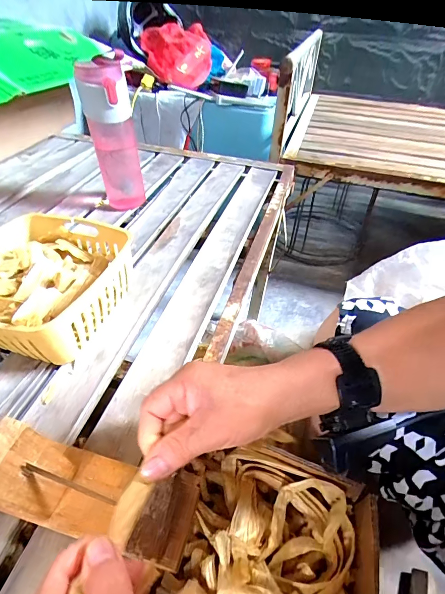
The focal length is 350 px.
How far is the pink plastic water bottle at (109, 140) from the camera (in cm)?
56.6
